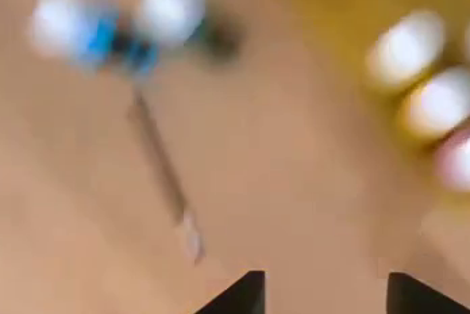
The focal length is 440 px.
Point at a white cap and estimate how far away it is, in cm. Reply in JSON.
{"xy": [407, 49], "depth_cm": 21.8}
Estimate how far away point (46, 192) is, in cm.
37.2
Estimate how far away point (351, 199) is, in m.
0.34
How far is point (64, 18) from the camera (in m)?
0.25
